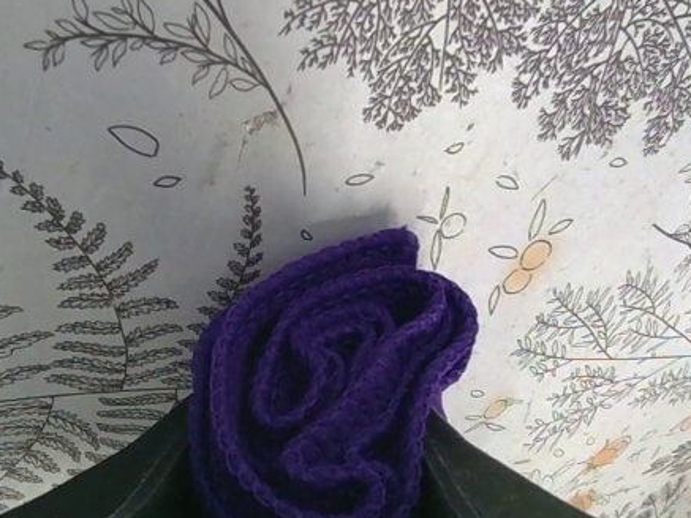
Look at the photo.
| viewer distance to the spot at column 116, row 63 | 9.9 centimeters |
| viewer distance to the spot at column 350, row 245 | 13.5 centimeters |
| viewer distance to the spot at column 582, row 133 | 15.3 centimeters |
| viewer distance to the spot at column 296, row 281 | 13.0 centimeters |
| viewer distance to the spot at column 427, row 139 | 13.4 centimeters |
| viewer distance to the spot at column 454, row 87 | 13.0 centimeters |
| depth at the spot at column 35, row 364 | 12.0 centimeters |
